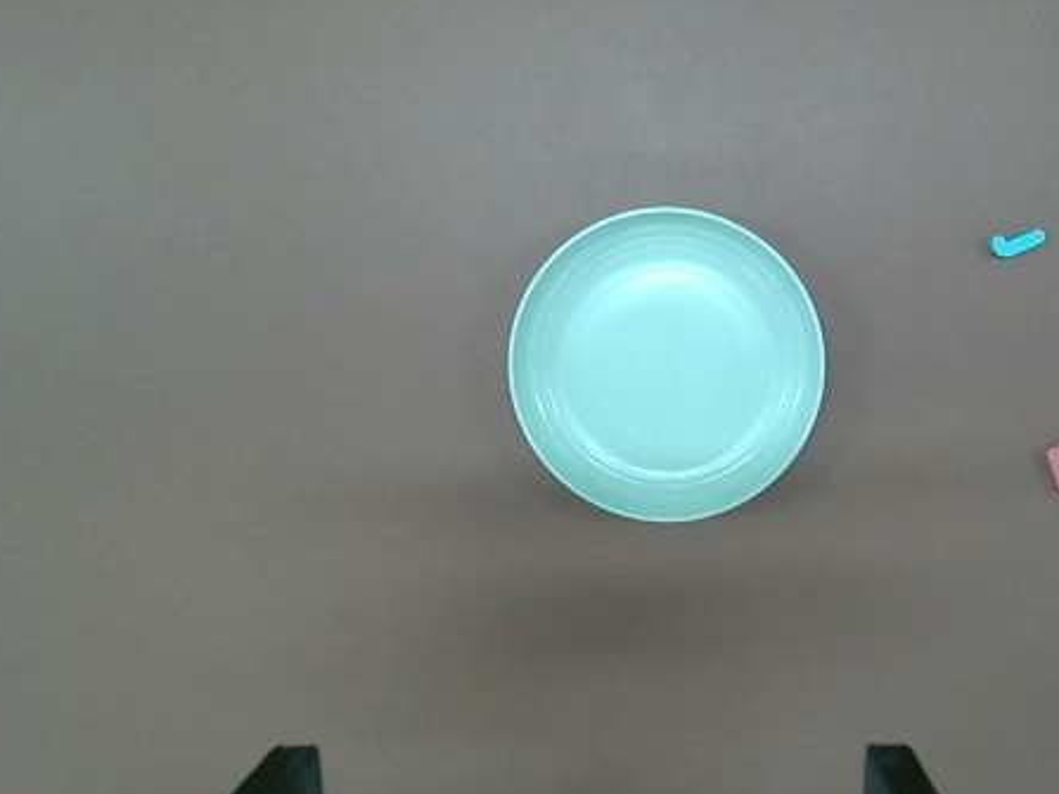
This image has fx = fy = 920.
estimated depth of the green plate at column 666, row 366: 23 in
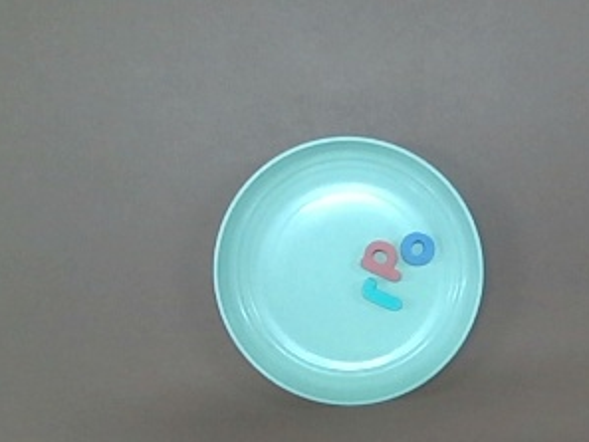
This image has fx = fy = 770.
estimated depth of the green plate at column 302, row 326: 23 in
